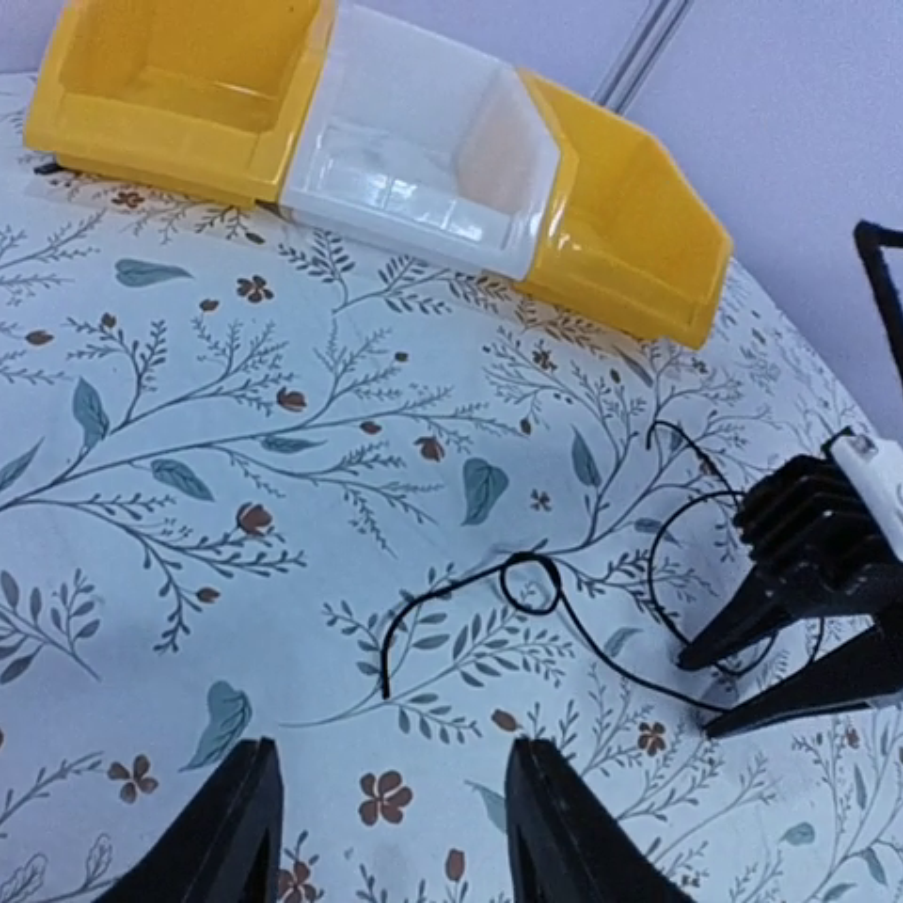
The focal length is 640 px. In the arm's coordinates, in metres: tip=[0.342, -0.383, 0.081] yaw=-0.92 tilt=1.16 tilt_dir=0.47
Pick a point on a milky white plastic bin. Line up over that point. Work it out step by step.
Milky white plastic bin: pixel (426, 158)
Where the gripper would land: (284, 810)
Error right in the image ~ 0.050 m
Error up in the image ~ 0.373 m
Image right, in the arm's axes = (cos(yaw), sin(yaw)) = (cos(-0.92), sin(-0.92)) = (0.606, -0.796)
Image up, in the arm's axes = (-sin(yaw), cos(yaw)) = (0.796, 0.606)
Move = error right * image right + error up * image up = 0.050 * (0.606, -0.796) + 0.373 * (0.796, 0.606) = (0.327, 0.186) m
Target = tip + move = (0.342, -0.383) + (0.327, 0.186) = (0.669, -0.197) m
Distance to move = sqrt(0.327**2 + 0.186**2) = 0.376 m
Lined up before moving (within 0.02 m)? 0.376 >= 0.02, so no
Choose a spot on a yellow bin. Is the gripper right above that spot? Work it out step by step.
Yellow bin: pixel (179, 95)
Where the gripper would land: (284, 810)
Error right in the image ~ -0.113 m
Error up in the image ~ 0.357 m
Image right, in the arm's axes = (cos(yaw), sin(yaw)) = (cos(-0.92), sin(-0.92)) = (0.606, -0.796)
Image up, in the arm's axes = (-sin(yaw), cos(yaw)) = (0.796, 0.606)
Move = error right * image right + error up * image up = -0.113 * (0.606, -0.796) + 0.357 * (0.796, 0.606) = (0.216, 0.306) m
Target = tip + move = (0.342, -0.383) + (0.216, 0.306) = (0.558, -0.077) m
Distance to move = sqrt(0.216**2 + 0.306**2) = 0.375 m
Lined up (within 0.02 m)? 0.375 >= 0.02, so no
